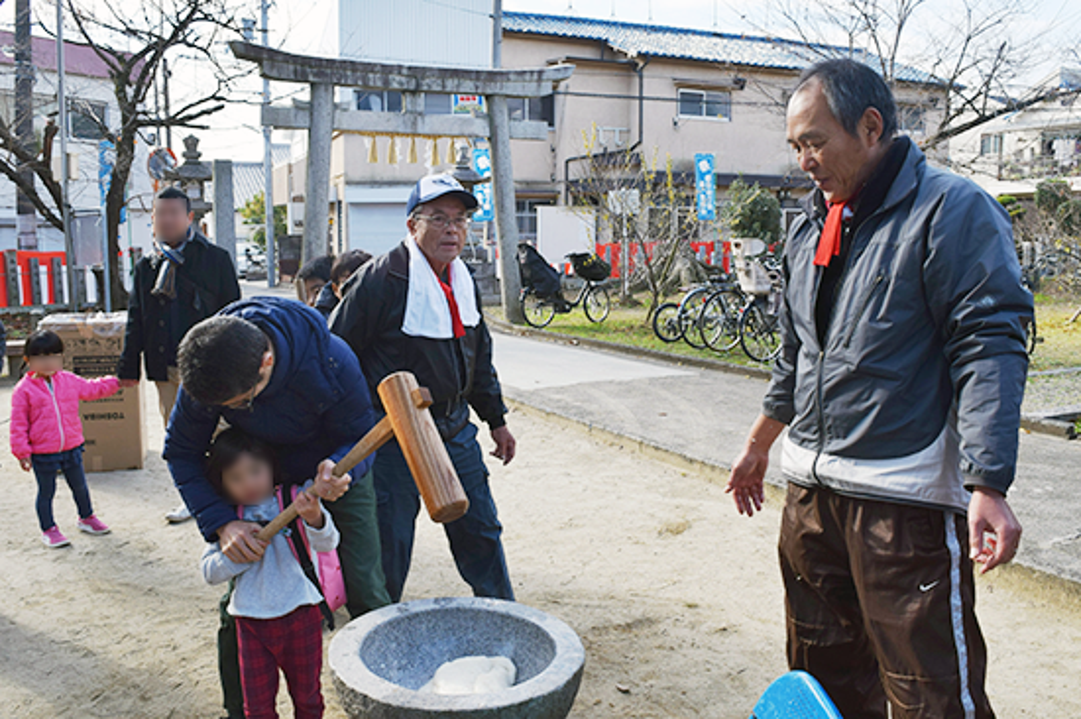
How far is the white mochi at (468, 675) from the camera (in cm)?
245.5
